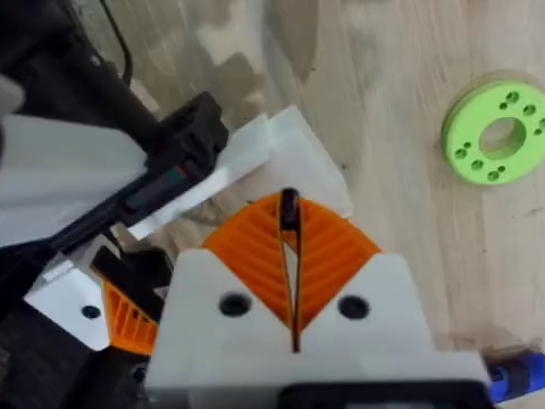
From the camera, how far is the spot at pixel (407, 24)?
317 mm

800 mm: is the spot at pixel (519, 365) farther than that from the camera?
no

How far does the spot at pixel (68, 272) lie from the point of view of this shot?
218 mm

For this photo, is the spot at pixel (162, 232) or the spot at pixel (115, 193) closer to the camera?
the spot at pixel (115, 193)

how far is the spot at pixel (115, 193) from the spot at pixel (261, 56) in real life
206 mm

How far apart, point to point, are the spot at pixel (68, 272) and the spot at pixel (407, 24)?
290 mm

